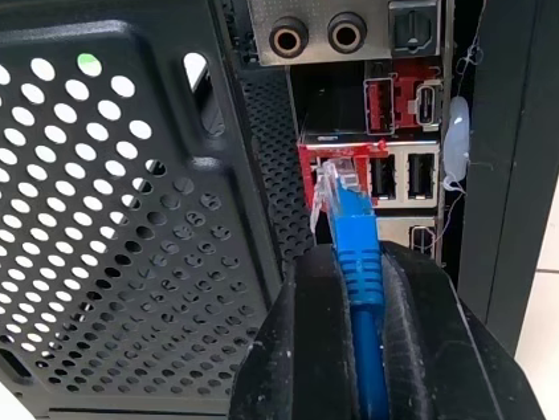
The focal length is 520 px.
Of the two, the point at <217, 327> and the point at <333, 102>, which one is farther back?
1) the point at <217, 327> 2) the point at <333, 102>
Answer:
1
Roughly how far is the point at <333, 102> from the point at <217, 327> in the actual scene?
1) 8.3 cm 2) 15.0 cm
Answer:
1
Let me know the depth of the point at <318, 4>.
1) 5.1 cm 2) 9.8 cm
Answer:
2
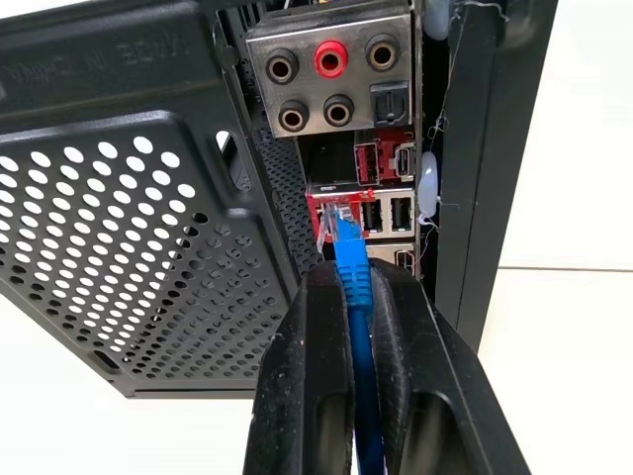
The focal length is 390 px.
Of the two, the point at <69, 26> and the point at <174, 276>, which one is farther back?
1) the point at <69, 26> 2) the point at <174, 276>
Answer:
2
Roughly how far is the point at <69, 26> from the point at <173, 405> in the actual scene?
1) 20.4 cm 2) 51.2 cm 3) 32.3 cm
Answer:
1
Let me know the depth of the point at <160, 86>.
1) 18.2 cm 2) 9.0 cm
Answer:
2
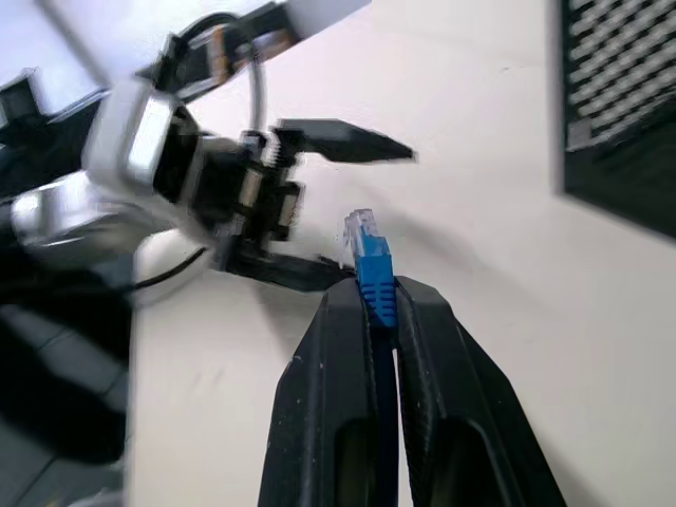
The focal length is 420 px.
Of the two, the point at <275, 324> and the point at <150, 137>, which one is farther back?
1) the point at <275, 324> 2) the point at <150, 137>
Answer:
1
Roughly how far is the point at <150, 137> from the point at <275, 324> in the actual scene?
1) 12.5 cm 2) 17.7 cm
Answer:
1
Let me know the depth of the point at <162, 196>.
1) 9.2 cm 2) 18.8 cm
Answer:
2
